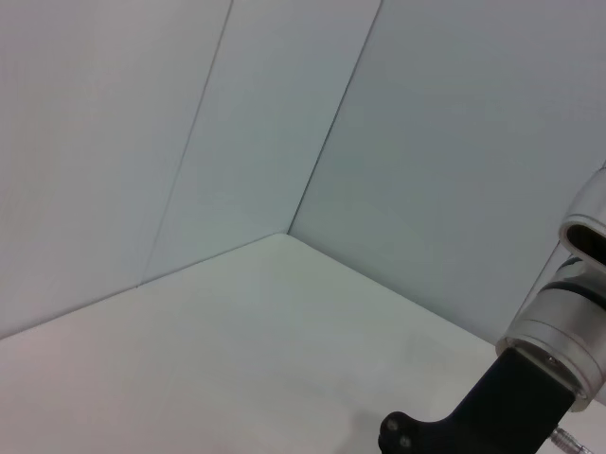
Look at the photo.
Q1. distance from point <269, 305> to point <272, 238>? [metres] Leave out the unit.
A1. 0.228

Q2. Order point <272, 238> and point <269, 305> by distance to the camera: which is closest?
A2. point <269, 305>

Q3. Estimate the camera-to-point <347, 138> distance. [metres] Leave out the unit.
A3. 0.916

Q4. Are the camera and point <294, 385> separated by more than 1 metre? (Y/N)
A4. N.

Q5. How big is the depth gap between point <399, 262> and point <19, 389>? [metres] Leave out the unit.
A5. 0.473

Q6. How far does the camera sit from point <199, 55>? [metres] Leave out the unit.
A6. 0.523

